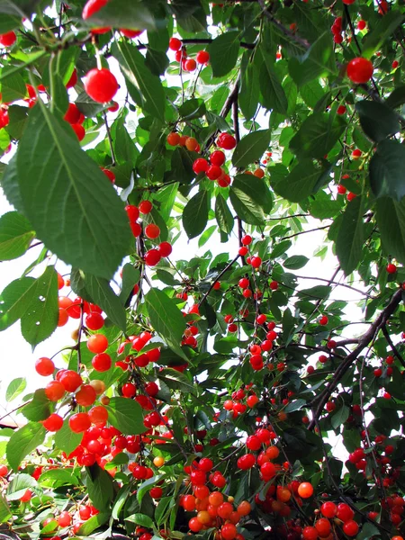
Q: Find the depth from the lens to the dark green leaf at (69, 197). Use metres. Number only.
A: 0.313
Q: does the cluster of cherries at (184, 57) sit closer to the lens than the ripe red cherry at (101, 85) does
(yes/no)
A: No
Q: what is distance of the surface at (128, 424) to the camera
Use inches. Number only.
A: 20.0
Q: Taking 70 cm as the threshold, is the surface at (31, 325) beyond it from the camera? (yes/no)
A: No
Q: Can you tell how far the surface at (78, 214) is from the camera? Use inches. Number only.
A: 12.3
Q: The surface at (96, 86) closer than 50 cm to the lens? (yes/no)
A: Yes
